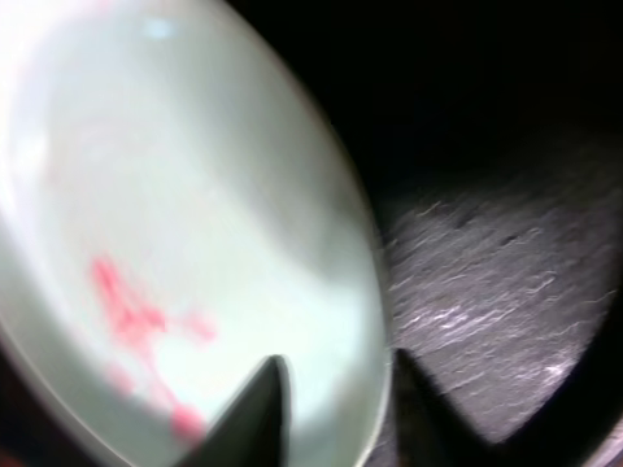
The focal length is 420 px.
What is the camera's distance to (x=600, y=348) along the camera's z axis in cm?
12.1

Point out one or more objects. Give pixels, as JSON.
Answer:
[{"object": "smeared plate", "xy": [149, 195]}, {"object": "tray", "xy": [513, 299]}]

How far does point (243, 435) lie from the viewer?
0.205 feet

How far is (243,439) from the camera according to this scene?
0.061 m

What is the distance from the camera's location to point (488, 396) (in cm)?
14.0

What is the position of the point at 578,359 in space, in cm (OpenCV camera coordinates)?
(8.2, 3.9, 12.5)

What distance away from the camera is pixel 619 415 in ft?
0.412

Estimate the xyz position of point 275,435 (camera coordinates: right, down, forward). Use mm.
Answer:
(-6, 37, 77)

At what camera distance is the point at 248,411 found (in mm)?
69

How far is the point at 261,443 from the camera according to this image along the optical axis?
6.5 cm

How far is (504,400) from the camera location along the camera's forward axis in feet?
0.455
